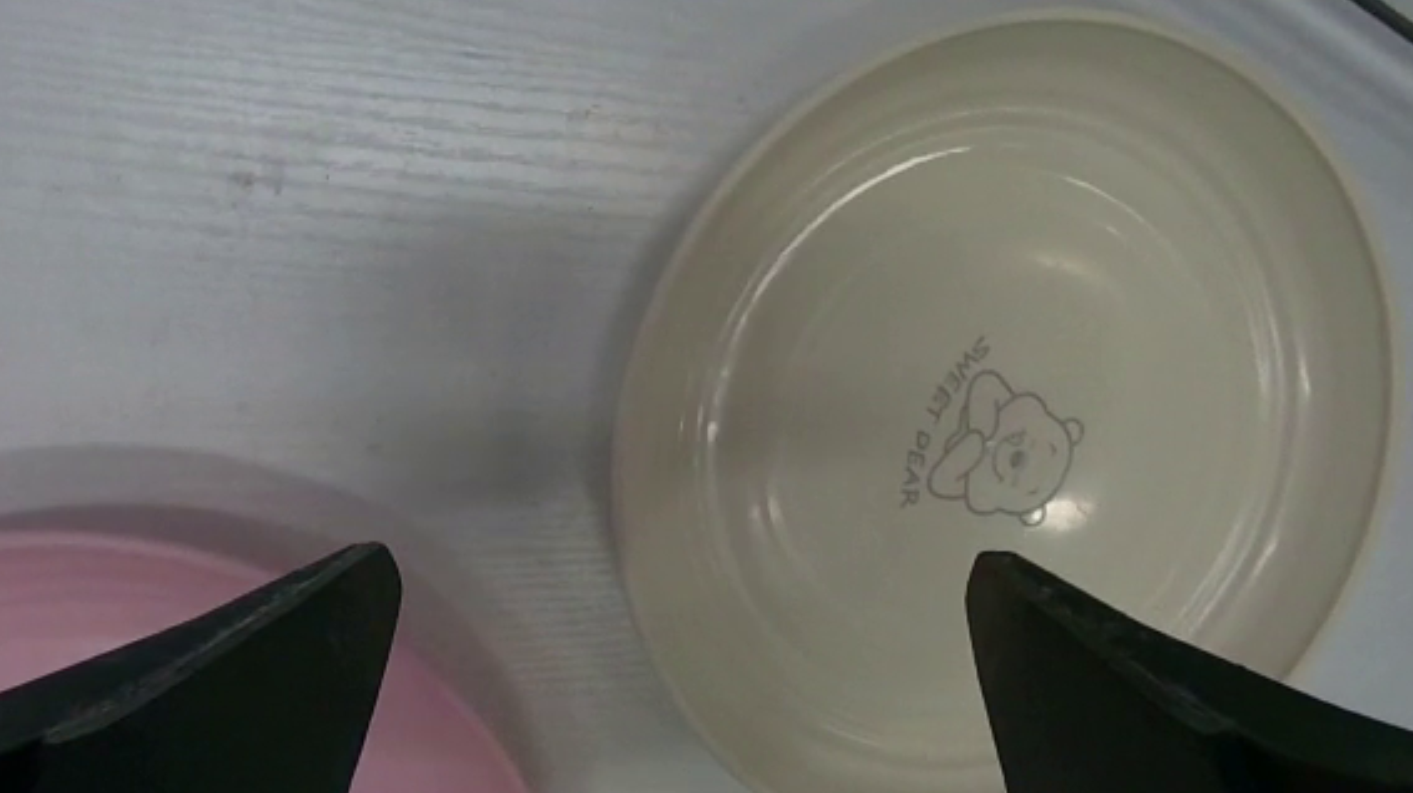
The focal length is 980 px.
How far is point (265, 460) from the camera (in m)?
0.20
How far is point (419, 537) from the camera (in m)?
0.21
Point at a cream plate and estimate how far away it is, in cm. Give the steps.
Pixel: (1040, 297)
Opposite edges: (644, 634), (1352, 201)
Size in pixels = √((1352 − 644)² + (634 − 201)²) = 830 px
Actual size ≈ 21.3 cm
Distance = focal length × actual size / size in pixels = 980 × 21.3 / 830 = 25.1 cm
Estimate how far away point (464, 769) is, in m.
0.23
